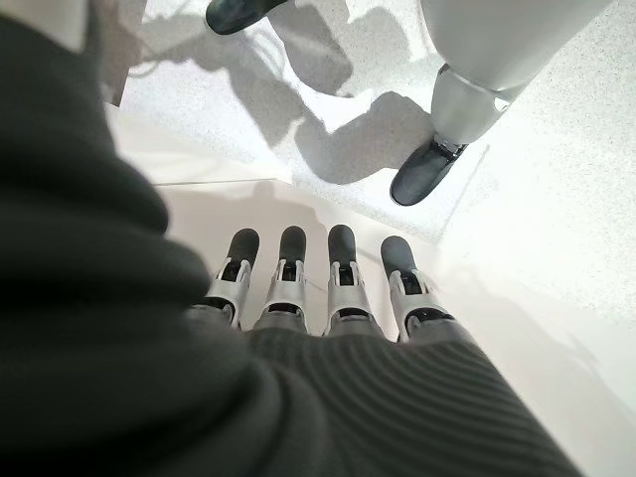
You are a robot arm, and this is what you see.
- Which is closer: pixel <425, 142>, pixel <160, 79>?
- pixel <425, 142>
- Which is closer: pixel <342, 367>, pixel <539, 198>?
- pixel <342, 367>
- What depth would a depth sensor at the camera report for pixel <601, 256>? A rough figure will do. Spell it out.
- forty-seven centimetres
